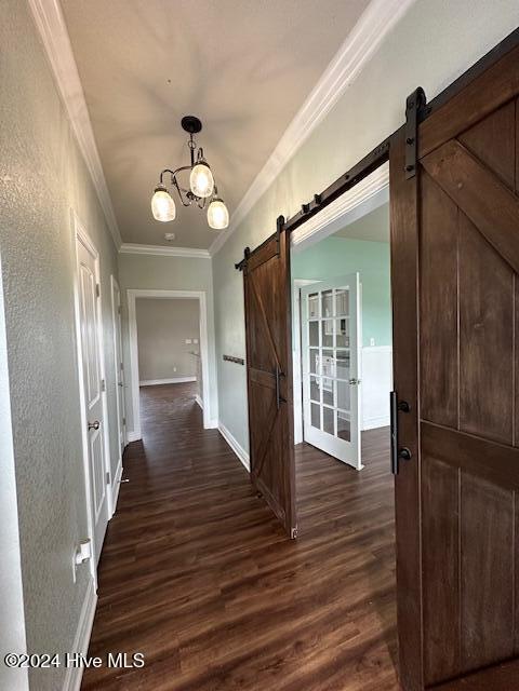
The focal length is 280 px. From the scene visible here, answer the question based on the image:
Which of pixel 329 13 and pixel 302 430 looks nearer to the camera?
pixel 329 13

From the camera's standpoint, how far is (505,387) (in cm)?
79

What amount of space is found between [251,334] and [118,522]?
1913 mm

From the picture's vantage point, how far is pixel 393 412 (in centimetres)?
114

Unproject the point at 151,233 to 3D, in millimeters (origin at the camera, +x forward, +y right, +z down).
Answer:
(3482, -1339, -1393)

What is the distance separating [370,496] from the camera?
2480 mm

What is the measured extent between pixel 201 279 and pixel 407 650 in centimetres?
418

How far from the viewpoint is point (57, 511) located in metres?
1.09

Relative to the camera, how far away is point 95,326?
2.09 metres

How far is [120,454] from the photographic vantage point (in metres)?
3.19

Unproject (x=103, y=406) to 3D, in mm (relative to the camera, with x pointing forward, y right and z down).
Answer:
(2199, -1228, 480)

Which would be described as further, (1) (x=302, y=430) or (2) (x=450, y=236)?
(1) (x=302, y=430)

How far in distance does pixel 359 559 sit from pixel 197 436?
2.77 meters

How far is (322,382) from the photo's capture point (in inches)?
132

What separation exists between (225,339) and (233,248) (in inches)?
46.0

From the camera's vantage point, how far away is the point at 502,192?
75 centimetres

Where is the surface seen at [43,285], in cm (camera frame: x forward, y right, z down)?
(106, -81, -23)

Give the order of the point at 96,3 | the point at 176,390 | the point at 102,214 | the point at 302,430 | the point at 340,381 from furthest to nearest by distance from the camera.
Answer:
the point at 176,390, the point at 302,430, the point at 340,381, the point at 102,214, the point at 96,3

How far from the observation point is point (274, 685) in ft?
3.84

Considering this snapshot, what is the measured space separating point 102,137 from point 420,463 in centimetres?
252

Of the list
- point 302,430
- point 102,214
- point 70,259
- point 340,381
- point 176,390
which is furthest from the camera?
point 176,390

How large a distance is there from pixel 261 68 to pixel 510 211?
1.34 meters

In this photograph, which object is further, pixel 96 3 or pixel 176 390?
pixel 176 390
